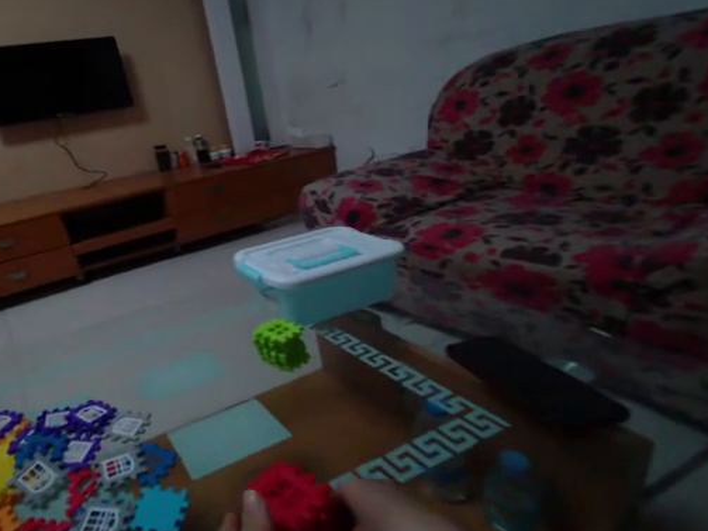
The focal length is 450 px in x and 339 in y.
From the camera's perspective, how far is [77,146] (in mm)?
1920

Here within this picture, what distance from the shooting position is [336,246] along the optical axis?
2.692ft

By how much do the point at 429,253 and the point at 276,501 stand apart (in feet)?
3.067

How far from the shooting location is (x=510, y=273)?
1.151m

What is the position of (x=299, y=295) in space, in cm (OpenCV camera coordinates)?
(-8.3, 6.1, 72.7)

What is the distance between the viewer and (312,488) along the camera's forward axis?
0.388 metres

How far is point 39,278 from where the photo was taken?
5.468ft

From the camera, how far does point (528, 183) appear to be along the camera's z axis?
1.638 metres

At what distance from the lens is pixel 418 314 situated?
1455mm

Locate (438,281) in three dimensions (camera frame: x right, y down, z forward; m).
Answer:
(0.187, 0.044, 1.270)

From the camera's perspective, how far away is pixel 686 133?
1.411 m

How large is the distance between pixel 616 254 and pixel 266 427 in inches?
33.45

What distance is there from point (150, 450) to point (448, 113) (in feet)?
5.517

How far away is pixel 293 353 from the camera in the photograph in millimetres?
647

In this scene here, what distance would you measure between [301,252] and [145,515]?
513mm

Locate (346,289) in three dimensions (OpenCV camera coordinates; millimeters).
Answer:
(-15, 50, 783)

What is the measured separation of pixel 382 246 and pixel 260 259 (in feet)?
0.666
